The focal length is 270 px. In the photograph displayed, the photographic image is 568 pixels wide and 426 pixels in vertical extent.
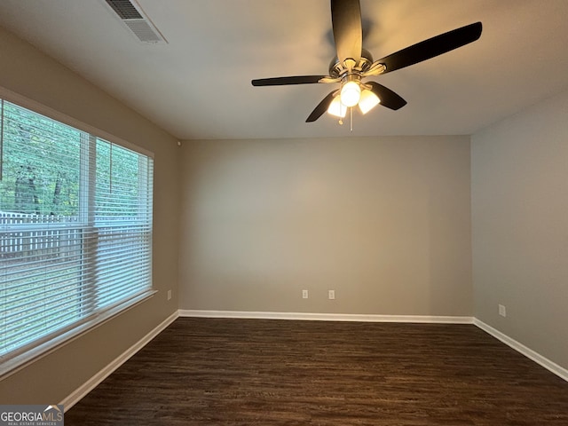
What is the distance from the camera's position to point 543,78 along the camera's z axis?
83.9 inches

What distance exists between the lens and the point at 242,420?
1889 mm

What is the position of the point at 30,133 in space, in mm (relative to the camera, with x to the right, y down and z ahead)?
(-1634, -512, 1739)

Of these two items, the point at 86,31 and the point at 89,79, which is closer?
the point at 86,31

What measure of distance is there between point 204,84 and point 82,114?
991mm

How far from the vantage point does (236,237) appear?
12.7ft

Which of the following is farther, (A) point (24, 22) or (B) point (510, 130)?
(B) point (510, 130)

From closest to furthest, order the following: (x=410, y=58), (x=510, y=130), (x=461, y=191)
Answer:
(x=410, y=58)
(x=510, y=130)
(x=461, y=191)

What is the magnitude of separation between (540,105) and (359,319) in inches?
121

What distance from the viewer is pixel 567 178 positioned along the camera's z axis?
233cm

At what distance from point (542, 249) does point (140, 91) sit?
3986 mm

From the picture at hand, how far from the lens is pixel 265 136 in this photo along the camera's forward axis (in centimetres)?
370

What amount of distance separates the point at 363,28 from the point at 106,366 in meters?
3.25

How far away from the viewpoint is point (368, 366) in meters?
2.55

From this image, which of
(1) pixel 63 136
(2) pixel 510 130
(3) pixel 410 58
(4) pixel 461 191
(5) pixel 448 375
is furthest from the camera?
(4) pixel 461 191

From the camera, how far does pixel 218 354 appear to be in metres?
2.77

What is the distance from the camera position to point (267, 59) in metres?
1.87

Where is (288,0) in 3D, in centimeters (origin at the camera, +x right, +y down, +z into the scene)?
(2, -108, 137)

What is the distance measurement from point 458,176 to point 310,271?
238 cm

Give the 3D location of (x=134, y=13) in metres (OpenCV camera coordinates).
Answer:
(-0.80, -1.07, 1.45)

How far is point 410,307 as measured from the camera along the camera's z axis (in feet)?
12.0

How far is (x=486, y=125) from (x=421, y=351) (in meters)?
2.72

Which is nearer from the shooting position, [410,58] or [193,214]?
[410,58]
